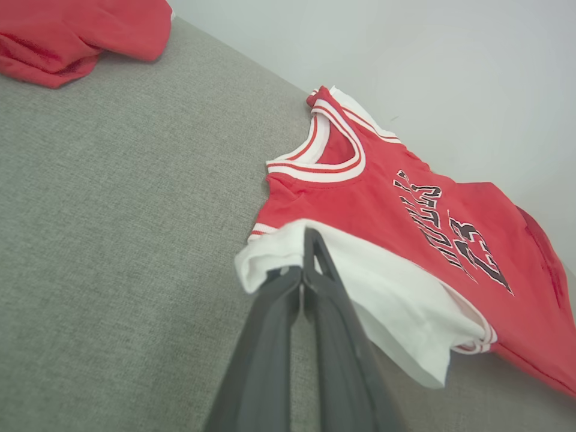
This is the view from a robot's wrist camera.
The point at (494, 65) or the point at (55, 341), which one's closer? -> point at (55, 341)
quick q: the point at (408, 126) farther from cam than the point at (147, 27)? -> yes
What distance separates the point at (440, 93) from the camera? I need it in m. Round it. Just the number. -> 0.60
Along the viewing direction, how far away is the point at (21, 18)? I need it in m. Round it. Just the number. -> 0.19
